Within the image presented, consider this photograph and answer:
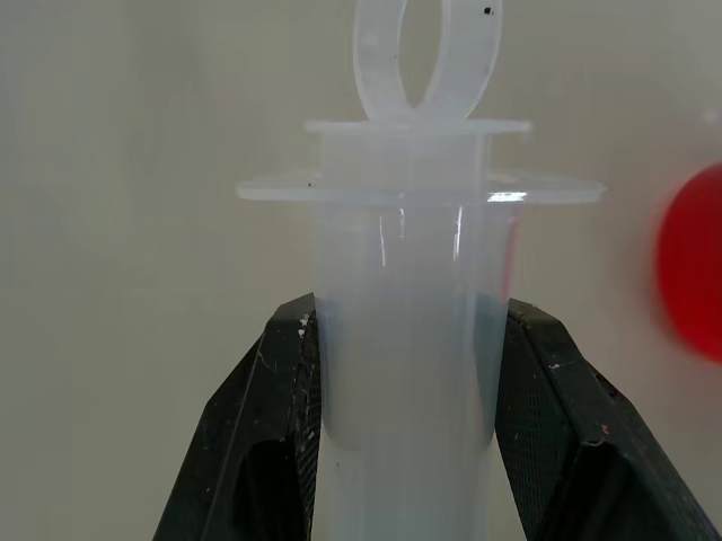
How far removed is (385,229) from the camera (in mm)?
76

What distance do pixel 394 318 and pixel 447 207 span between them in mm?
21

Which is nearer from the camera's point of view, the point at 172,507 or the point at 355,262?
the point at 172,507

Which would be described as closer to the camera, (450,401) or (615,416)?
(615,416)

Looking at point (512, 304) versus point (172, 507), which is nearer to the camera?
point (172, 507)

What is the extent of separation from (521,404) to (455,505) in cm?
2.9

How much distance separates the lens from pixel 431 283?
76mm

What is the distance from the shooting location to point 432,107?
0.076 m

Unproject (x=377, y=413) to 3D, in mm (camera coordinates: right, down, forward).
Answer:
(3, 27, 84)

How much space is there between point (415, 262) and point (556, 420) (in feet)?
0.106

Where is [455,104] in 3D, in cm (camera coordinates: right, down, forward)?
(1.6, -2.9, 7.4)

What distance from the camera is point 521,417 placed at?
0.238 feet

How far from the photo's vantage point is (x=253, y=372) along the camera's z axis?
67 millimetres

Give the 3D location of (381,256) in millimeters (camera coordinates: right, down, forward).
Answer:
(4, -3, 77)

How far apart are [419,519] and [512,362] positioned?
0.037 meters

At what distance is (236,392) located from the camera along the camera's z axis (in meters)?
0.067

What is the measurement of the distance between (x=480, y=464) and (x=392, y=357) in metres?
0.028

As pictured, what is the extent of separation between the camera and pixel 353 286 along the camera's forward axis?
3.16 inches

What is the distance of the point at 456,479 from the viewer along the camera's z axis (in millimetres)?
85

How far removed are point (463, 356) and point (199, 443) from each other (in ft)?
0.149

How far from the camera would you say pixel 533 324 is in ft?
0.243
